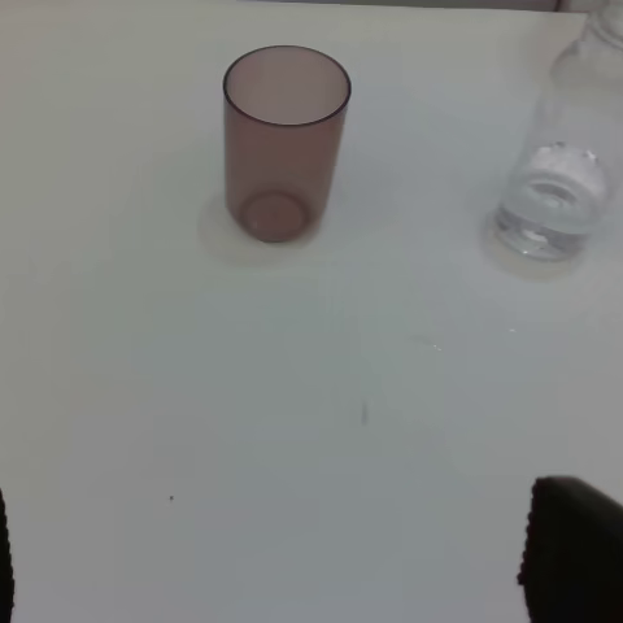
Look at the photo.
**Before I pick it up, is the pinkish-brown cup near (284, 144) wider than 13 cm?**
No

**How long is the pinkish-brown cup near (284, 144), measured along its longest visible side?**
It's about 10.7 cm long.

